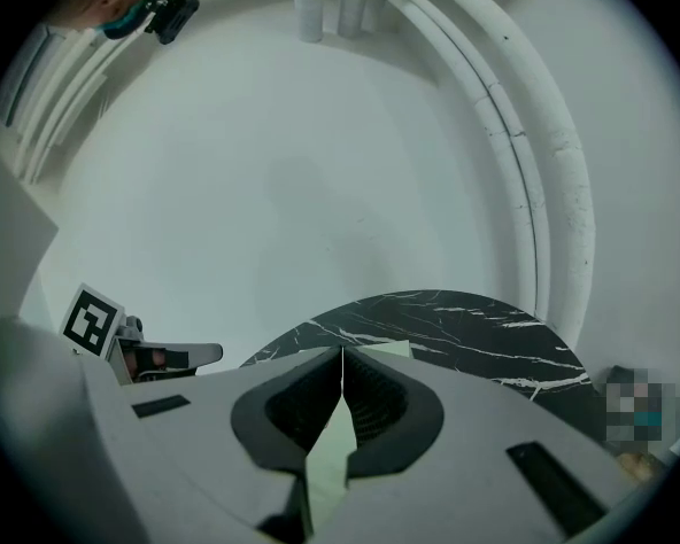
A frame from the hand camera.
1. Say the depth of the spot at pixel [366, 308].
57.8 centimetres.
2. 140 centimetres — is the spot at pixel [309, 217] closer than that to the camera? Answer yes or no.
Yes.
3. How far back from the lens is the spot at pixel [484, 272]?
68.3 centimetres.
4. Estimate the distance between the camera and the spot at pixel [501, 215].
57.5 centimetres.
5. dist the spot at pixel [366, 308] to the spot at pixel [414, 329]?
21.8 centimetres.
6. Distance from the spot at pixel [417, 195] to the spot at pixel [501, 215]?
41.9 centimetres.
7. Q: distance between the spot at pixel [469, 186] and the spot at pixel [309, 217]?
70.4 centimetres.
